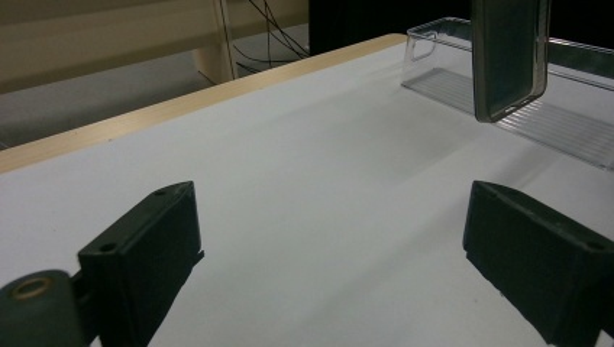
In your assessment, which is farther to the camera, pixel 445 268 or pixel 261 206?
pixel 261 206

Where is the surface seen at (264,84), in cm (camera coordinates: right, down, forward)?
(-6.8, -14.1, 49.6)

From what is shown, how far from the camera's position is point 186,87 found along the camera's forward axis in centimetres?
201.3

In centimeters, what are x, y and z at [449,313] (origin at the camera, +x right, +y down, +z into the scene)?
(9.1, 8.9, 19.9)

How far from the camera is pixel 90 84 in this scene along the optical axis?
6.657 feet

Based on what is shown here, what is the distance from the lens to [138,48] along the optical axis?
57.50 inches

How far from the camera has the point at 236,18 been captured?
63.35 inches

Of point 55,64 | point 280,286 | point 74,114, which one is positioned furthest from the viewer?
point 74,114

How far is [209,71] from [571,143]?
6.610ft

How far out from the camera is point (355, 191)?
11.24 inches

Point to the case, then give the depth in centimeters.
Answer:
[510,58], 21.7 centimeters

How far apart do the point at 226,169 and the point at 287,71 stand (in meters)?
0.284

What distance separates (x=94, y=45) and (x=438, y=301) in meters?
1.655

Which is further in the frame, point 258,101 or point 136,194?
point 258,101

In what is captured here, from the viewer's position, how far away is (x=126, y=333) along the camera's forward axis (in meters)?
0.065

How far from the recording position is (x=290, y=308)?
0.202 m

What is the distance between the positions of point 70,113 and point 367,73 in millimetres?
1898

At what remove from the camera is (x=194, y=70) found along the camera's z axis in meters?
2.229

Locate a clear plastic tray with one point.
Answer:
(549, 109)
